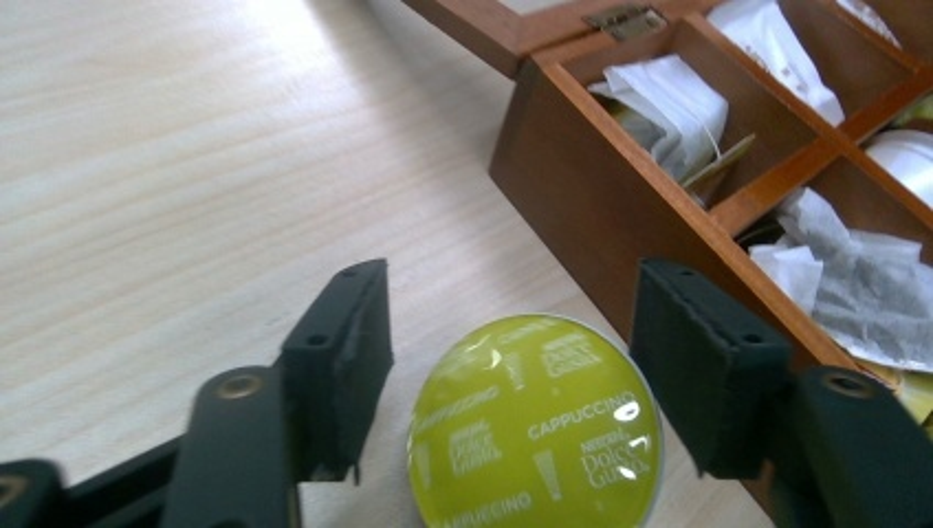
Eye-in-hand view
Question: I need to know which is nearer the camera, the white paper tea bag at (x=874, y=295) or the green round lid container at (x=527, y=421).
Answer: the green round lid container

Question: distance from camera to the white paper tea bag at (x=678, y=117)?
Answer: 13.1cm

